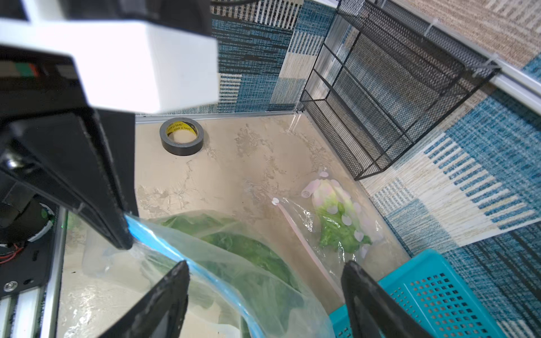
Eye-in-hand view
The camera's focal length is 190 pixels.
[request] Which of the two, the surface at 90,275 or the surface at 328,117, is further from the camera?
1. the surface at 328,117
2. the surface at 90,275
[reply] 1
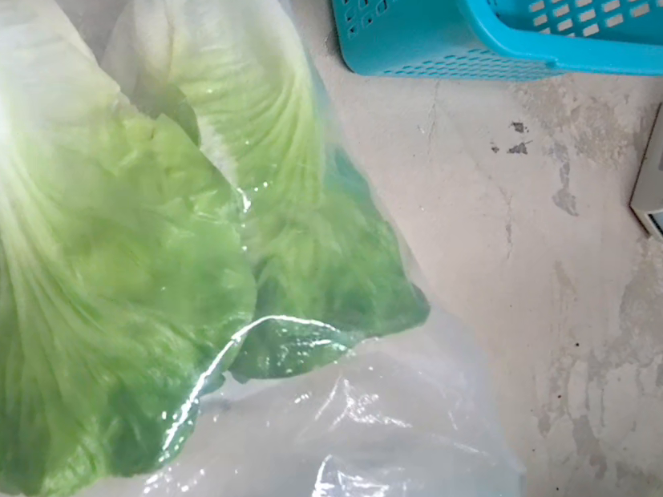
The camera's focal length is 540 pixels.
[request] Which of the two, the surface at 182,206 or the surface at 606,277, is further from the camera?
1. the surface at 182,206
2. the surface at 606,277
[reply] 2
